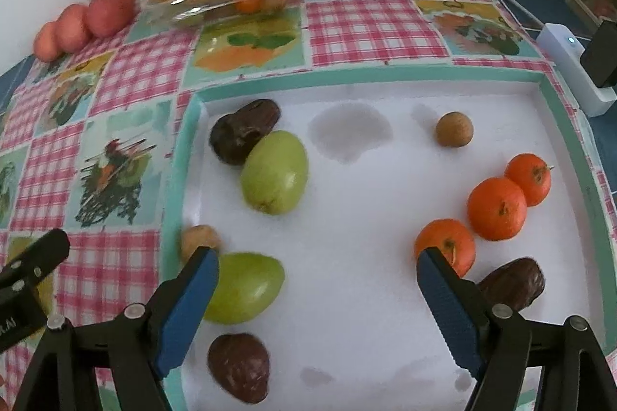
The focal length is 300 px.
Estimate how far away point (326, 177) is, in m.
0.196
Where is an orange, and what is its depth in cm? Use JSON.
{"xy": [496, 202], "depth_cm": 14.6}
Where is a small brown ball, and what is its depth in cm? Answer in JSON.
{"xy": [456, 128], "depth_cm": 18.2}
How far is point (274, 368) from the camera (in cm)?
14.7
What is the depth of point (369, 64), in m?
0.234
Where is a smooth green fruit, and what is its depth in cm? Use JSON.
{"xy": [275, 173], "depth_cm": 16.2}
